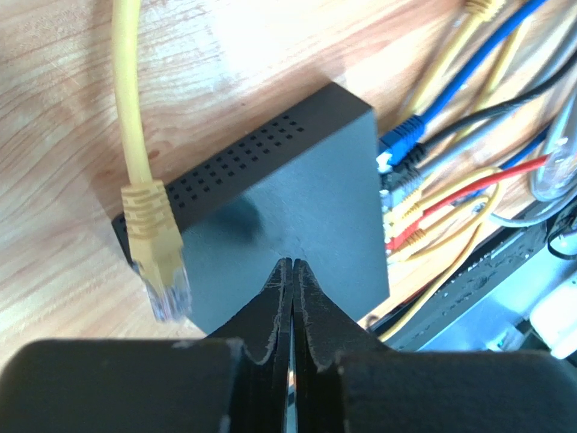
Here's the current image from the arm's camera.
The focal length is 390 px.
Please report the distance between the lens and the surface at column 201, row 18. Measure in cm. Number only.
11.4
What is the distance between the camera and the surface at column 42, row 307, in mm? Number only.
146
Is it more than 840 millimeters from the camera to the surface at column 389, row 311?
No
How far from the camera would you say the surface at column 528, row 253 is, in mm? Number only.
480
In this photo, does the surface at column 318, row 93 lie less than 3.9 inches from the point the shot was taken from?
No
